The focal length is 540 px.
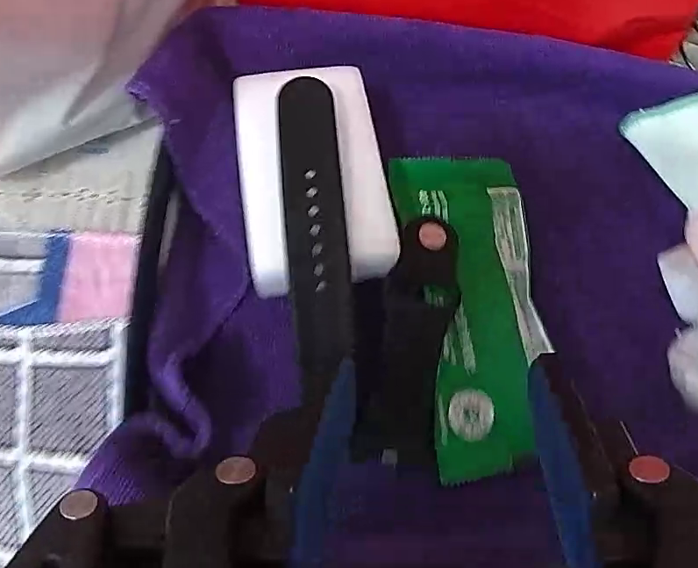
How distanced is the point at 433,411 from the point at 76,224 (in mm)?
160

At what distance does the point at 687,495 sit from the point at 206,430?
129 mm

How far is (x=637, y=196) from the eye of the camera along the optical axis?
0.225 metres

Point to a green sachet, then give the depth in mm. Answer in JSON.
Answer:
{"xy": [480, 323], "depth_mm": 195}

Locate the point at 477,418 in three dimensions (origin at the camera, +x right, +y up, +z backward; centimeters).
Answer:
(4.4, -4.8, -18.3)

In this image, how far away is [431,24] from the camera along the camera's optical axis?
210mm

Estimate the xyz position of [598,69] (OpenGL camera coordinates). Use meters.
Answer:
(0.115, 0.100, -0.218)

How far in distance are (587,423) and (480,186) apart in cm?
14.3

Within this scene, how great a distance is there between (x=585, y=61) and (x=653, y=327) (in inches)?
4.98

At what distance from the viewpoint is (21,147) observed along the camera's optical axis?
18.4 cm

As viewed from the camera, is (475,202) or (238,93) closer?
(238,93)

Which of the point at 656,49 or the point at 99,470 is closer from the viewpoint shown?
the point at 99,470

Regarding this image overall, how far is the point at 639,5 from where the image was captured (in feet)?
0.643

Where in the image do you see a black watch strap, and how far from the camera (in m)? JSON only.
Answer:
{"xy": [410, 323], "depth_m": 0.177}

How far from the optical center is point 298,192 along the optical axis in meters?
0.176

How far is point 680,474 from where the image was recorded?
0.071 metres

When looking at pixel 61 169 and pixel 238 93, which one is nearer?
pixel 238 93

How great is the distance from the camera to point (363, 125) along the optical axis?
19.1 cm

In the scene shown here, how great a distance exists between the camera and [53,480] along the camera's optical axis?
0.169 meters

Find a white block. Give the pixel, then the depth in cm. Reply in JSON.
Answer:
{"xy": [355, 165], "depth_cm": 18.4}

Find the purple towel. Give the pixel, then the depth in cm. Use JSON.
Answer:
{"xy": [591, 216], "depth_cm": 22.0}
